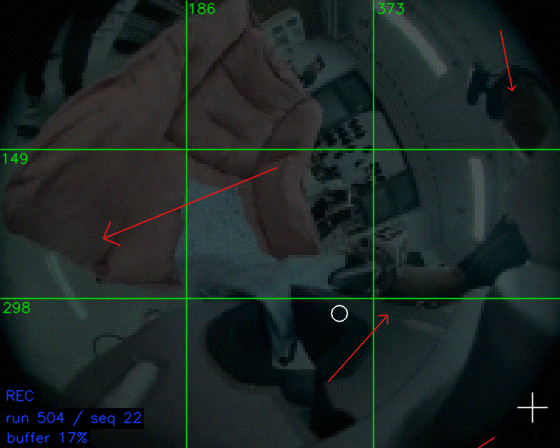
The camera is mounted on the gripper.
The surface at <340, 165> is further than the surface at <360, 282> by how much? Approximately 264.2 centimeters.
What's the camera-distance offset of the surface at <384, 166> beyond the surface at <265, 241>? Approximately 209.6 centimeters.
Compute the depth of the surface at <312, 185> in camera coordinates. Approximately 292.3 centimeters.
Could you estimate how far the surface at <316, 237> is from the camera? Approximately 41.6 centimeters.
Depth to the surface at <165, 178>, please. Approximately 25.2 centimeters.
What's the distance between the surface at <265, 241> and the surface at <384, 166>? Approximately 346.7 centimeters.
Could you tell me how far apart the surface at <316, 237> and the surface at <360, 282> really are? Approximately 22.5 centimeters.
